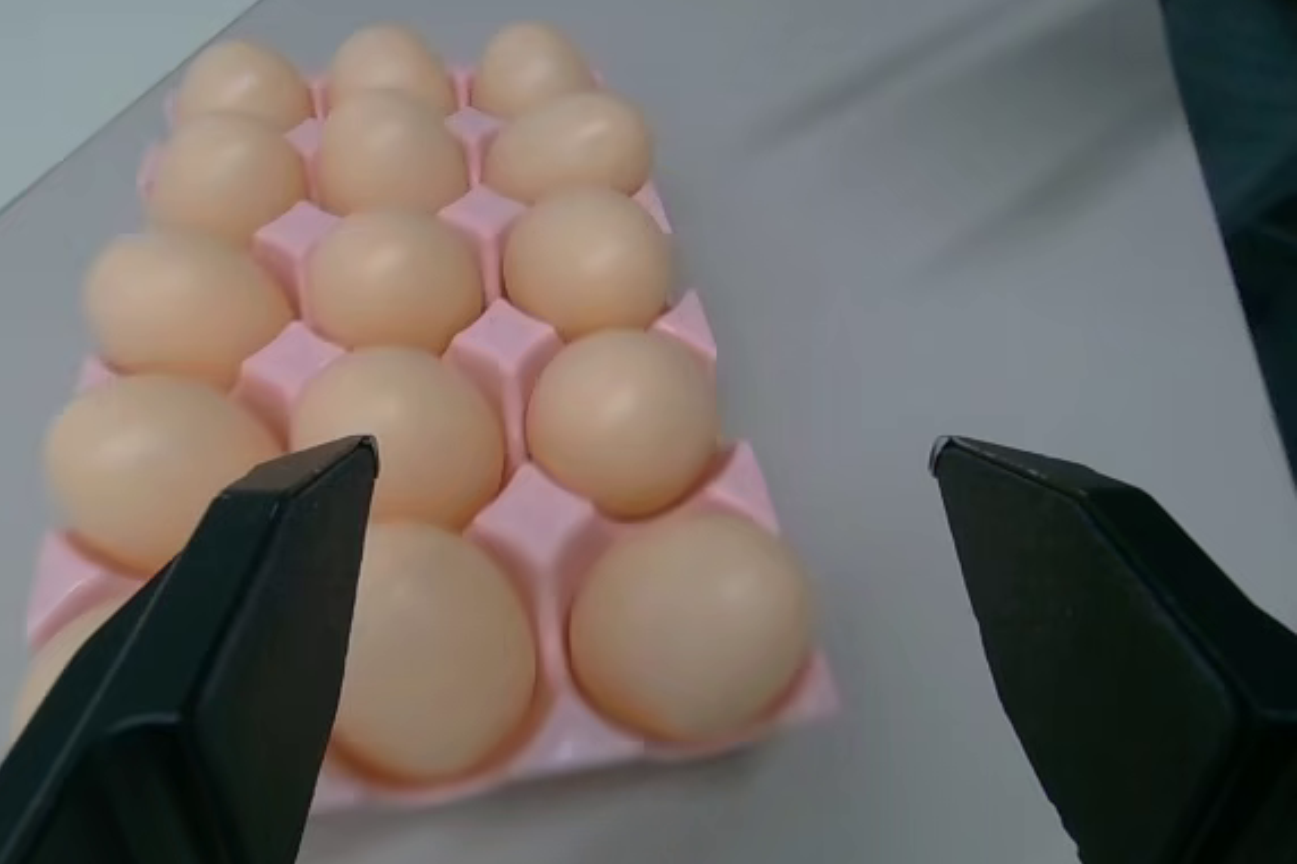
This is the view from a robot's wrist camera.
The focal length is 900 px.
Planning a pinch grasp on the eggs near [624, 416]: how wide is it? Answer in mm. Best guess: 39 mm.
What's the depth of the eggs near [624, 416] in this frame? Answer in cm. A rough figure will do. 17 cm, roughly.
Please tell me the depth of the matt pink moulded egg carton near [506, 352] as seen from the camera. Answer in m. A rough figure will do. Estimated at 0.20 m.
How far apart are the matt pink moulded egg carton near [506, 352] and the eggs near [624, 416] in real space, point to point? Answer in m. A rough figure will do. Around 0.04 m.
